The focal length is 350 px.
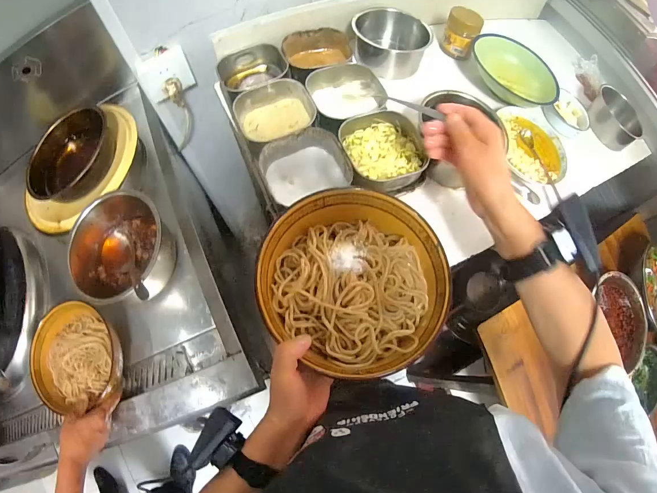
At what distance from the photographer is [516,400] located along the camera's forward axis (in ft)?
1.680

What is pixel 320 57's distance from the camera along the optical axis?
53.1cm

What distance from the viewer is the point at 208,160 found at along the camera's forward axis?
0.866 metres

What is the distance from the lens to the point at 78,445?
1.119ft

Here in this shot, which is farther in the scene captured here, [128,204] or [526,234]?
[128,204]

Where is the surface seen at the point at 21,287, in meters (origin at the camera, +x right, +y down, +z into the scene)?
(-0.635, 0.069, 0.522)

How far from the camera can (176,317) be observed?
56.7cm

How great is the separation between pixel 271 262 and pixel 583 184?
1.803ft

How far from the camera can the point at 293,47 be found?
53.0 cm

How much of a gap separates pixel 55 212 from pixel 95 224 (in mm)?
159

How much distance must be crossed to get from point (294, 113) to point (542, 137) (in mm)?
429

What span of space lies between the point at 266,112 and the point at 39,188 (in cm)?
52.7

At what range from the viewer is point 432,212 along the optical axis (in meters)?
0.479

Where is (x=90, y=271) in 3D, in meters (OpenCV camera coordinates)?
(-0.444, 0.038, 0.548)

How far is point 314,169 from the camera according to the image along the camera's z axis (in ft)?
1.533

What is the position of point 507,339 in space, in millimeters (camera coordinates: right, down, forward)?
(316, 152, 542)

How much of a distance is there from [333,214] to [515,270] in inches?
8.03

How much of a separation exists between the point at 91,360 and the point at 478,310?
3.414 ft

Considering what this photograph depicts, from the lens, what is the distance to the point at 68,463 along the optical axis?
0.305 meters
